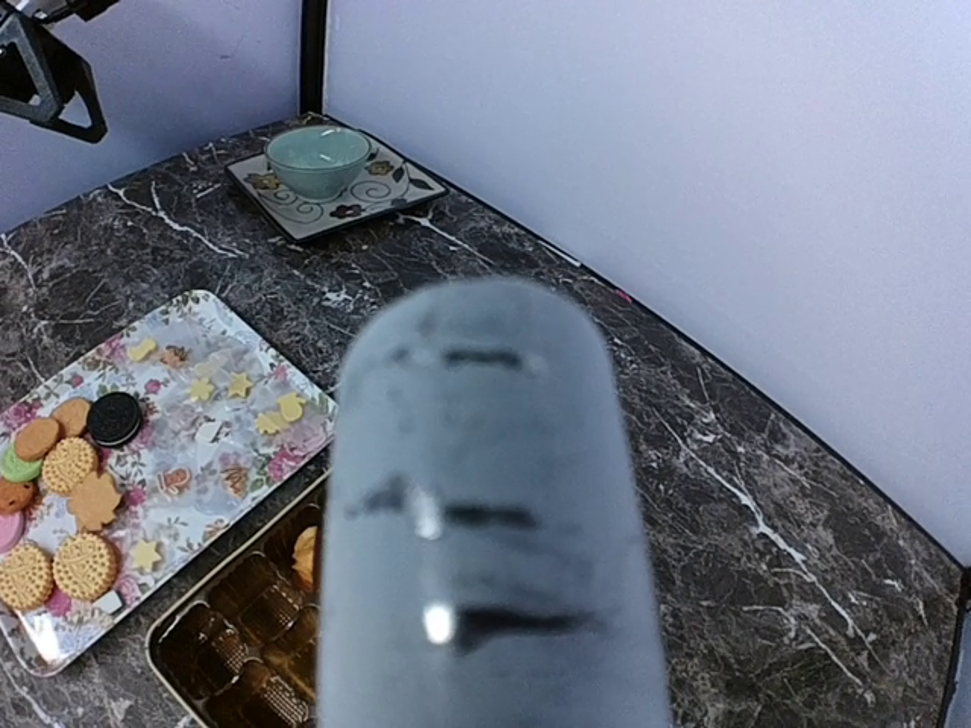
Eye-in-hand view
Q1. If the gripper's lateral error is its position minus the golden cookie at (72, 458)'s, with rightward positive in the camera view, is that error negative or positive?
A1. positive

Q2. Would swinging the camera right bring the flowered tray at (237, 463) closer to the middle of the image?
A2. no

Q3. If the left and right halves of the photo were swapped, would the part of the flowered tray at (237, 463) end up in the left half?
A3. no

